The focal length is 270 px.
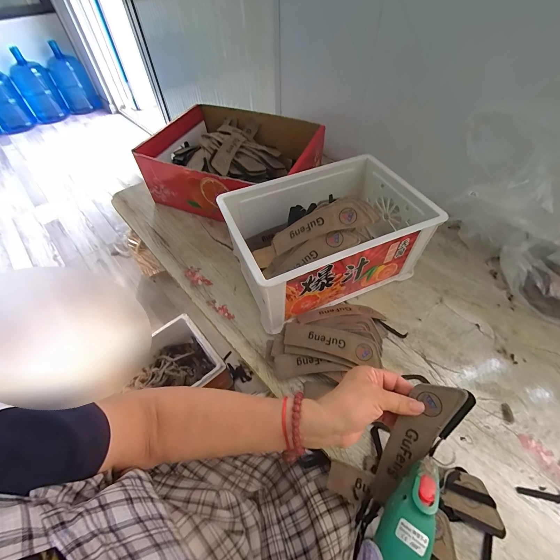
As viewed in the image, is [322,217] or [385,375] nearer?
[385,375]

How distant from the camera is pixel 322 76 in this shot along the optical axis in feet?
3.258

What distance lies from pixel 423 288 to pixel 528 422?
10.11 inches

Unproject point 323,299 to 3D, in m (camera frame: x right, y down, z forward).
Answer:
(0.081, 0.037, 0.511)

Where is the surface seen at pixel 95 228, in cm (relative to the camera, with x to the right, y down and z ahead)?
(-118.8, -33.0, 176.7)

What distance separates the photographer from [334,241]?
0.415 m

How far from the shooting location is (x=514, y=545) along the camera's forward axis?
0.326m

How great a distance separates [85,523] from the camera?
175mm

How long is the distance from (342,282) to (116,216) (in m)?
1.788

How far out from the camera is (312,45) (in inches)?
34.84

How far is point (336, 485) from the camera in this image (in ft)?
1.189

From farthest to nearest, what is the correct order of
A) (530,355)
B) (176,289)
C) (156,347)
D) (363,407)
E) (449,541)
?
(176,289), (156,347), (530,355), (449,541), (363,407)

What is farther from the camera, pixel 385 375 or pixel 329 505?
pixel 329 505

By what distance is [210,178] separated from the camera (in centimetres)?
59.0

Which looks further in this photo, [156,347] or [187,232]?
[156,347]

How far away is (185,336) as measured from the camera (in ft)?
3.336

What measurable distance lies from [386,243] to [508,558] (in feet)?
1.365

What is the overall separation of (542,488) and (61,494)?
535mm

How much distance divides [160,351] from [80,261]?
942 millimetres

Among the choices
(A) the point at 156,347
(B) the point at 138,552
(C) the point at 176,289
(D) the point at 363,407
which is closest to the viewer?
(B) the point at 138,552

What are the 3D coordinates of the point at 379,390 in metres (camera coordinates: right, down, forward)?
(0.108, 0.120, 0.298)

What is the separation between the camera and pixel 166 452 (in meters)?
0.304

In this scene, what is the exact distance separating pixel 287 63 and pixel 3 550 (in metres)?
1.131
